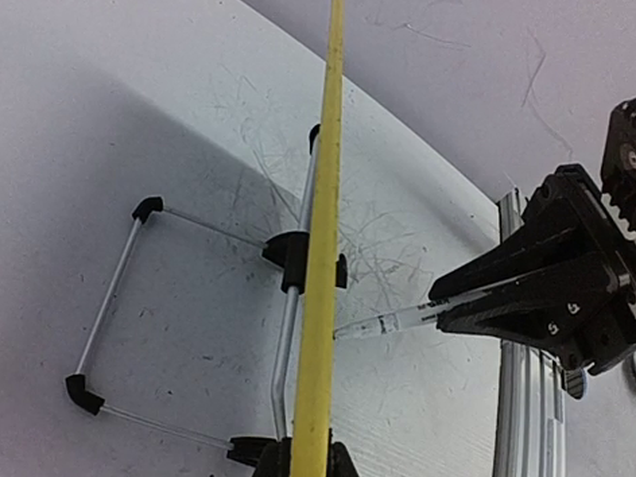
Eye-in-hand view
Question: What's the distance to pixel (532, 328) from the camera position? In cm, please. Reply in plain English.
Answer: About 21.4 cm from the camera.

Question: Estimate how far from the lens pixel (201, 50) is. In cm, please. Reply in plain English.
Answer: Roughly 47.7 cm.

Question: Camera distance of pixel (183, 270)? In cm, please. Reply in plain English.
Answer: 31.2 cm or so.

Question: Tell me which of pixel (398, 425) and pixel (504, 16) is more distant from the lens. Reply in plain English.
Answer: Pixel (504, 16) sits farther back.

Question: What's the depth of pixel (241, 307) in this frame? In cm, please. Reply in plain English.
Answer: Roughly 32.2 cm from the viewpoint.

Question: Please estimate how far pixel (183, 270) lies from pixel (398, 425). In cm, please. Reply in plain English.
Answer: roughly 20.3 cm

